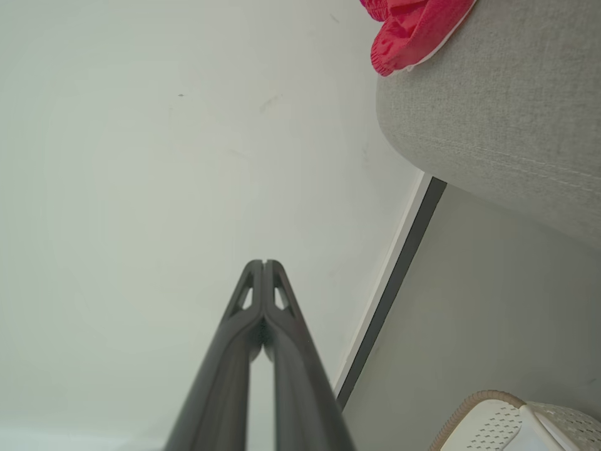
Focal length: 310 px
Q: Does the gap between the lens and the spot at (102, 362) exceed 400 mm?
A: yes
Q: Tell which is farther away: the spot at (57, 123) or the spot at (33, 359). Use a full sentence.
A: As for the spot at (57, 123) and the spot at (33, 359), the farther away is the spot at (33, 359).
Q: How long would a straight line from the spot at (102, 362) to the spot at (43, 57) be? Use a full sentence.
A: Going straight from the spot at (102, 362) to the spot at (43, 57) covers 714 mm.
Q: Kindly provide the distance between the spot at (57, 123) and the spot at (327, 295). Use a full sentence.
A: The vector from the spot at (57, 123) to the spot at (327, 295) has a length of 694 mm.
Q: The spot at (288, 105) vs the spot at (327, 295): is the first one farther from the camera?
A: no
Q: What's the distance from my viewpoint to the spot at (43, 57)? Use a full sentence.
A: Relative to the camera, the spot at (43, 57) sits at a depth of 491 mm.
